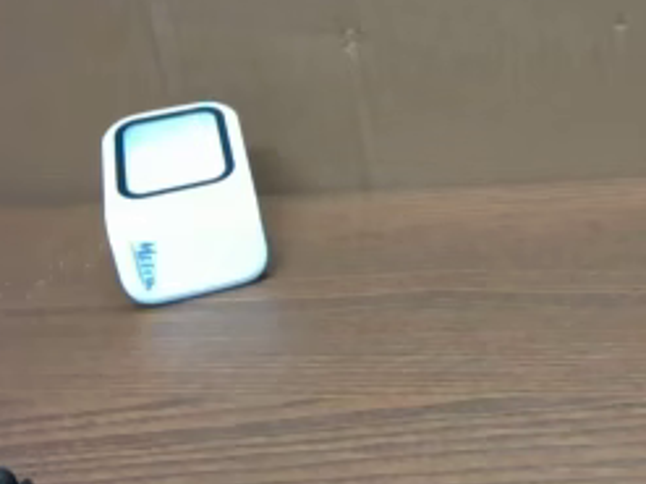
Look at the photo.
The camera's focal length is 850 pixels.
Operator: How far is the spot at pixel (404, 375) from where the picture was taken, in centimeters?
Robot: 43.8
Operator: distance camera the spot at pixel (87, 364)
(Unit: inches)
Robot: 20.0
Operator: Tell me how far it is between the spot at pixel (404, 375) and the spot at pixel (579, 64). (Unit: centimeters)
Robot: 27.0
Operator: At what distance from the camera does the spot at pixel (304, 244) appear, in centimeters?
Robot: 59.6
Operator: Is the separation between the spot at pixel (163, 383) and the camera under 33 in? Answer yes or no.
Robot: yes
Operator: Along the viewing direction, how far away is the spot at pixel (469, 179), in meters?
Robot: 0.636
